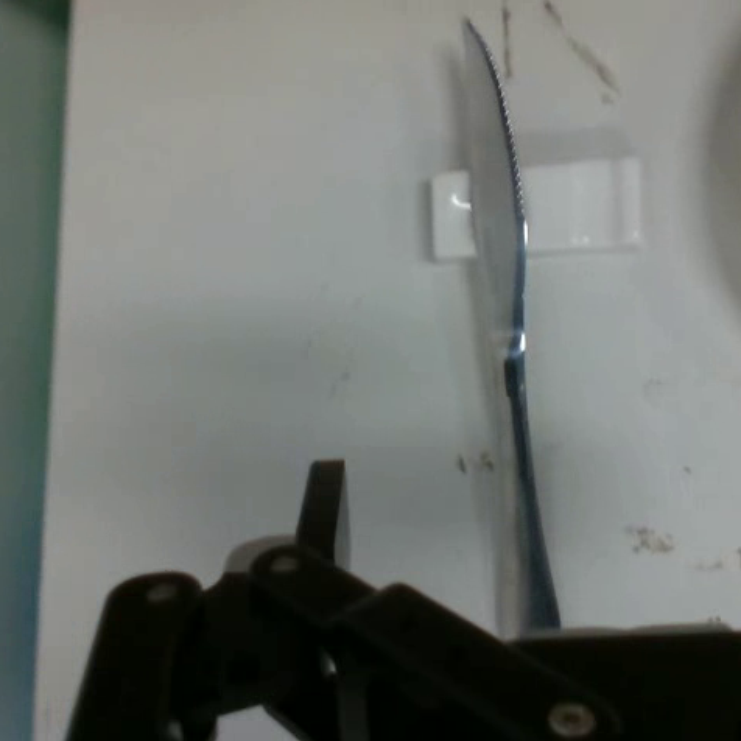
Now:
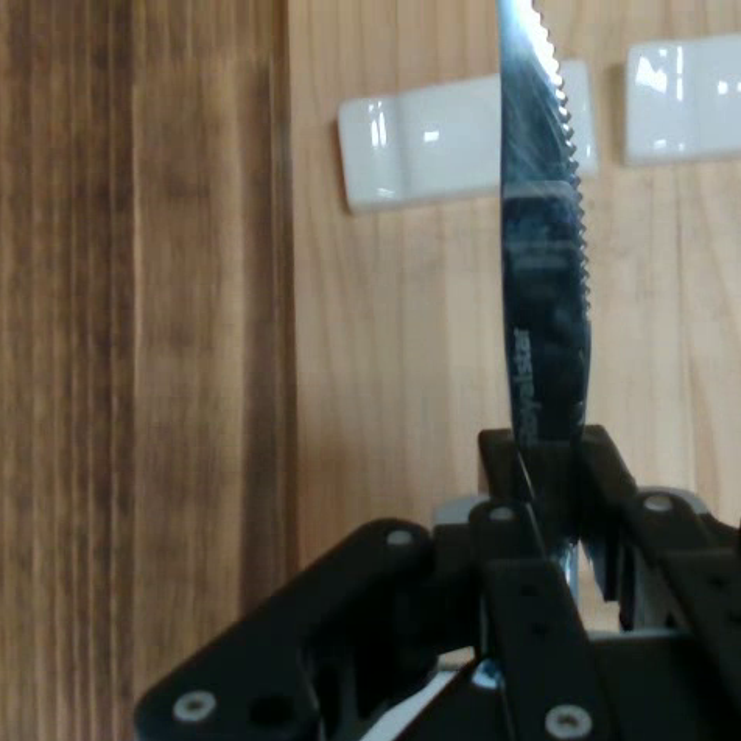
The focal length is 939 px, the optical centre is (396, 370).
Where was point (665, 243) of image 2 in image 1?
out of view
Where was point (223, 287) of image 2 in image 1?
out of view
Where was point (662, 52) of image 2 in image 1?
out of view
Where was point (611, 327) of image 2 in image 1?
out of view
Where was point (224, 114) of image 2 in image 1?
out of view
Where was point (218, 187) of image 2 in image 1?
out of view
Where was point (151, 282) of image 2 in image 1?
out of view
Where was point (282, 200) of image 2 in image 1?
out of view
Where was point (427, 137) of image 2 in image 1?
out of view
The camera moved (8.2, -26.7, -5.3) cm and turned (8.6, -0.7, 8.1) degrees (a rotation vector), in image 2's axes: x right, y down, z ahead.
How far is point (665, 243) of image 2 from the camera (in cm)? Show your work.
Match in image 1: out of view, so can't triangulate
Depth by eye ≈ 37.3 cm
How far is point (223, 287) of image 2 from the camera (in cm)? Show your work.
Match in image 1: out of view, so can't triangulate
Depth by eye ≈ 29.6 cm
